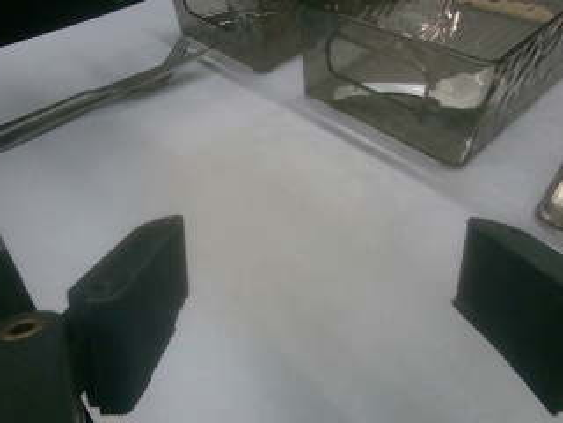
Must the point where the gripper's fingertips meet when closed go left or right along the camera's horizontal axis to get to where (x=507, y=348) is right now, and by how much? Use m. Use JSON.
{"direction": "right", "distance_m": 0.040}

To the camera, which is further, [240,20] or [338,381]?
[240,20]

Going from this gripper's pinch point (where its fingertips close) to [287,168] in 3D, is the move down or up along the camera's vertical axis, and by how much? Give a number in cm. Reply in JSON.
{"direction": "up", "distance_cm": 3.7}

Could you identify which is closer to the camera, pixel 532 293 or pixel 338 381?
pixel 532 293

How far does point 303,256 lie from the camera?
0.218 metres

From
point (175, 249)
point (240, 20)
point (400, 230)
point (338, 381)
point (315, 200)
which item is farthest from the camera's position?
point (240, 20)

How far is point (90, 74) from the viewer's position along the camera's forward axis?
1.258ft

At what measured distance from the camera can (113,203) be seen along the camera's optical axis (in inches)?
10.19

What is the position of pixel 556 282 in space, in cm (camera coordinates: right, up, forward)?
(5.2, -1.4, 7.1)

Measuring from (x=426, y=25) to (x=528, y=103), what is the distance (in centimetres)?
16.3

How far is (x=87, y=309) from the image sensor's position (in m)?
0.065

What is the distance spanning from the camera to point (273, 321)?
0.192 metres

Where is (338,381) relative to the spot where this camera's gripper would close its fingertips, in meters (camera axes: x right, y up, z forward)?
(0.015, -0.070, 0.058)

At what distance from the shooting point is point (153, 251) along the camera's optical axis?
0.267ft

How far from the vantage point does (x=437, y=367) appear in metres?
0.171

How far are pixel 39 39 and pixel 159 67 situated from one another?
208mm

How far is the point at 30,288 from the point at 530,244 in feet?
0.796

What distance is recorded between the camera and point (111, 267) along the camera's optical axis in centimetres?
7.5

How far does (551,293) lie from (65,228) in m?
0.259

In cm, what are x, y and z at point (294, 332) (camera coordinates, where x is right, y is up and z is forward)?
(0.7, -5.9, 18.8)

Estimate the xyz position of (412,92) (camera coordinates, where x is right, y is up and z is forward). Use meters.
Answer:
(0.083, 0.076, 0.242)

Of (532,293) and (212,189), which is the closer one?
(532,293)

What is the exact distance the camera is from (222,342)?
0.187 m

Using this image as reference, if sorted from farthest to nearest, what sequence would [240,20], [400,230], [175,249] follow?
[240,20]
[400,230]
[175,249]

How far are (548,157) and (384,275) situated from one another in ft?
0.501

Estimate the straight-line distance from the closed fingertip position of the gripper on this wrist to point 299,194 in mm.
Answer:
140

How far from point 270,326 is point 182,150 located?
0.161m
